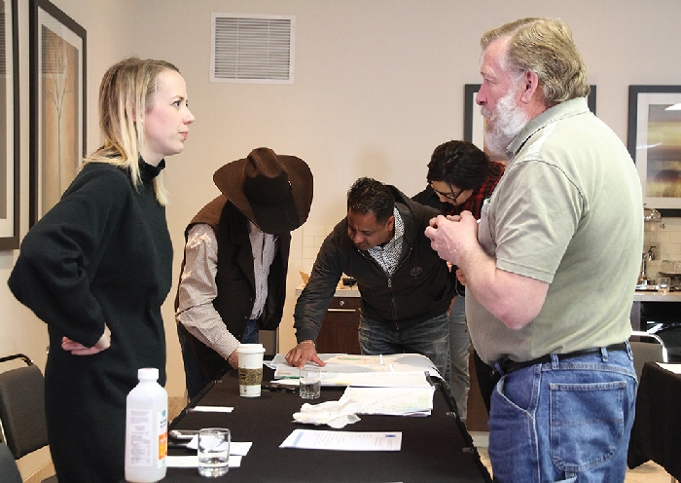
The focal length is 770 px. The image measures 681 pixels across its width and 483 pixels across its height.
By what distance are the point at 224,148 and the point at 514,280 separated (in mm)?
4127

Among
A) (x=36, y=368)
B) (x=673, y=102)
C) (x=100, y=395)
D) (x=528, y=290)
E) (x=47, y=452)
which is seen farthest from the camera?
(x=673, y=102)

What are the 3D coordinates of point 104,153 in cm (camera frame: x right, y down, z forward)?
(-58, -22, 189)

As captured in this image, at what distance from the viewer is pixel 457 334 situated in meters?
3.92

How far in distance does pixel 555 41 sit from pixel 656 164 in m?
4.13

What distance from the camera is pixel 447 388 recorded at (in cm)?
237

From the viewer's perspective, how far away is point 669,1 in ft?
17.5

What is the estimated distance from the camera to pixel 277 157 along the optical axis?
2.90 meters

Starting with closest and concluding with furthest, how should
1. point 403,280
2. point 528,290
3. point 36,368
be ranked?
point 528,290, point 36,368, point 403,280

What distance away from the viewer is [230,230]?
280cm

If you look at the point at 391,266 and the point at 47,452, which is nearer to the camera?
the point at 391,266

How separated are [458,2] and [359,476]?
4.42 meters

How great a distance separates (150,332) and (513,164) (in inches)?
37.4

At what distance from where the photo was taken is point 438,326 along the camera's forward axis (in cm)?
329

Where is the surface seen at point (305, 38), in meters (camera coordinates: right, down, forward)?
(-0.24, -1.41, 5.36)

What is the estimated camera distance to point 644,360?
3617 mm

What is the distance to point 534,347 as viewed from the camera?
156 cm

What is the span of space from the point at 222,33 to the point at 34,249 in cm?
402

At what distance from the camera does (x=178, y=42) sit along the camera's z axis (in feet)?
17.6

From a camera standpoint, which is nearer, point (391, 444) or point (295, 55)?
point (391, 444)

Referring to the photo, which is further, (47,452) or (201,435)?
(47,452)

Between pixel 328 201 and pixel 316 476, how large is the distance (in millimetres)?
3901

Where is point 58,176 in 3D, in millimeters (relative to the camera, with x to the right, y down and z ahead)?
(-1419, -326, 3896)
